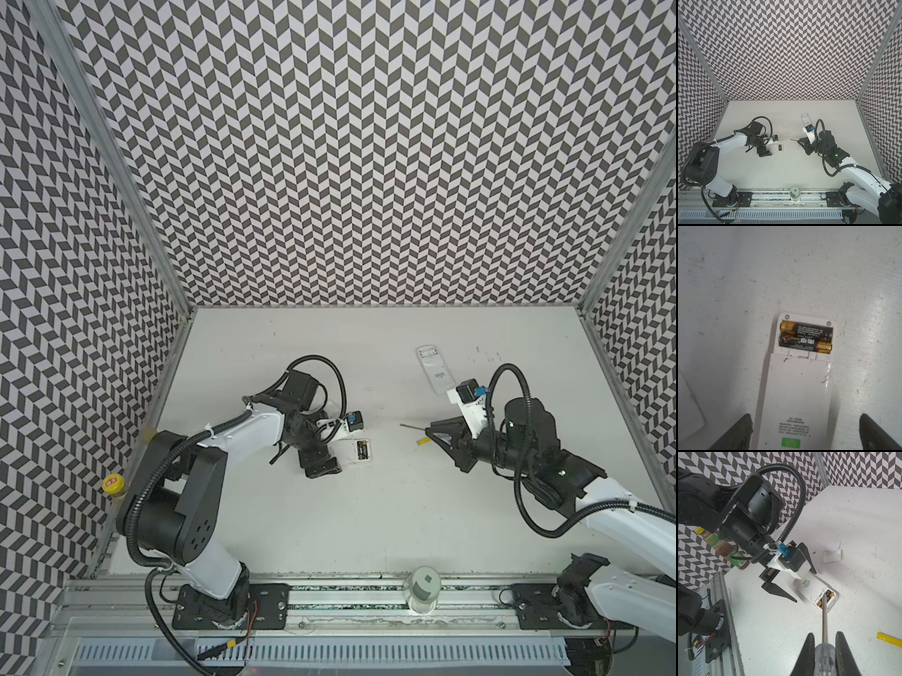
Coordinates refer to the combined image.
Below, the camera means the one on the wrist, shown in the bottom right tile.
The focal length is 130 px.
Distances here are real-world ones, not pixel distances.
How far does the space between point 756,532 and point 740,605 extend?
28.2 centimetres

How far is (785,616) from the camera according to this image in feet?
1.079

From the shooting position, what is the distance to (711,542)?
52.9 cm

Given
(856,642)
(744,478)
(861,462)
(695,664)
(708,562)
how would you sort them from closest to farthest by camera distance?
(856,642) → (695,664) → (861,462) → (744,478) → (708,562)

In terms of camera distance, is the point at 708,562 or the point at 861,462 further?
the point at 708,562

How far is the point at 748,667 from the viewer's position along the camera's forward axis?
306mm

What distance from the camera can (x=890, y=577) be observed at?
0.767 feet

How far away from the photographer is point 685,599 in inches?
15.43

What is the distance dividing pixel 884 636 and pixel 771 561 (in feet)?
0.795

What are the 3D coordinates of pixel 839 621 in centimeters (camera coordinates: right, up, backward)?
(10.4, -11.5, -24.4)

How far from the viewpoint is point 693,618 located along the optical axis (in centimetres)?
38.3

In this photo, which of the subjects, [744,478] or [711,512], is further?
[744,478]

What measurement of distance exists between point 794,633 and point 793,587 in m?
0.119

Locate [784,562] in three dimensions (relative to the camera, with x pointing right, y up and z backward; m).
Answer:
(-0.007, 0.001, -0.215)

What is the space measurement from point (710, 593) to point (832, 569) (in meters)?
0.526

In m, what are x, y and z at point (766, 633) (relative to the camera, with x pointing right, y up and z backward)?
(-0.055, -0.166, -0.332)

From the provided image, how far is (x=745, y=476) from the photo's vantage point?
60.3 cm

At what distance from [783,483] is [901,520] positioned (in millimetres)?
562

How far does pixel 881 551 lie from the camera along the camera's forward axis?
282 millimetres

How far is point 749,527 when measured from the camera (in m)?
0.261

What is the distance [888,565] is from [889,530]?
0.403ft

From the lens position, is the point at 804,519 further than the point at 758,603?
Yes

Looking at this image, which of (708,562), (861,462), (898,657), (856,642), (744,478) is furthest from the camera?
(708,562)
